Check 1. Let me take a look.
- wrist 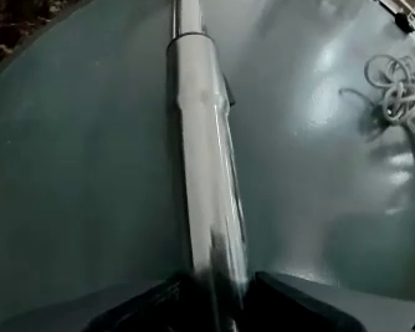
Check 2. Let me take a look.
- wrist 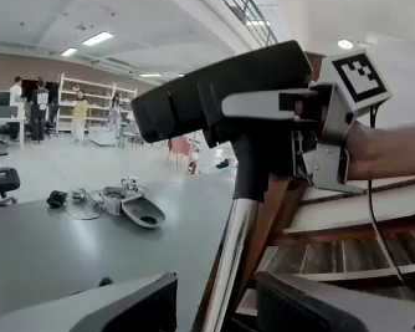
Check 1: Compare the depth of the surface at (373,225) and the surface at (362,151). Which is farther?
The surface at (362,151).
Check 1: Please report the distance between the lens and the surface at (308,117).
Roughly 7.7 in.
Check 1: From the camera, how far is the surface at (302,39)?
Roughly 10.3 in.
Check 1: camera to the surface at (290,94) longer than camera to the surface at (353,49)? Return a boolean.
False
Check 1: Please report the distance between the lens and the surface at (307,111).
Roughly 7.8 in.
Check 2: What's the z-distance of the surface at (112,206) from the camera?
Roughly 63.9 in.
